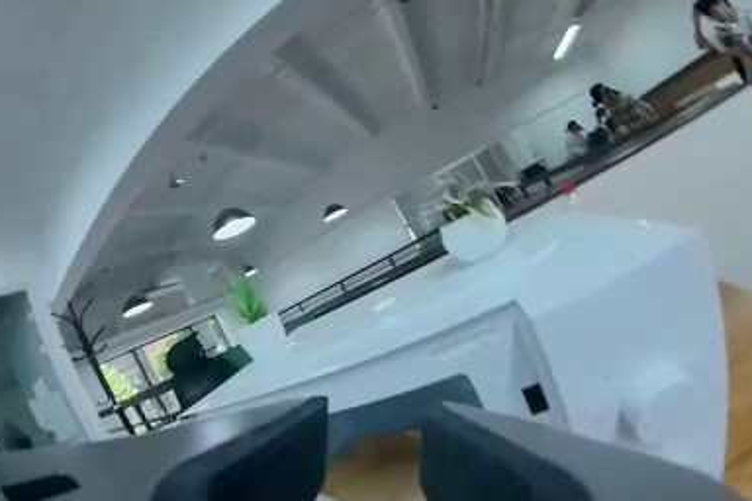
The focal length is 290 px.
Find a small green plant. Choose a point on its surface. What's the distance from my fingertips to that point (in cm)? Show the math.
Where the fingertips would meet: pixel (350, 398), depth ≈ 10.7 cm
Small green plant: pixel (249, 306), depth ≈ 35.1 cm
Ahead = object depth − fingertip depth = 35.1 − 10.7 = 24.4 cm
Right of the fingertips ≈ -14.2 cm
Down from the fingertips ≈ 0.5 cm
Straight-line distance = √(ahead² + right² + down²) = √(24.4² + (-14.2)² + 0.5²) = 28.2 cm
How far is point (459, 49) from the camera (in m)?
4.049
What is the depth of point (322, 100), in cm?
402.3
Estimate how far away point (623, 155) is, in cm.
71.2
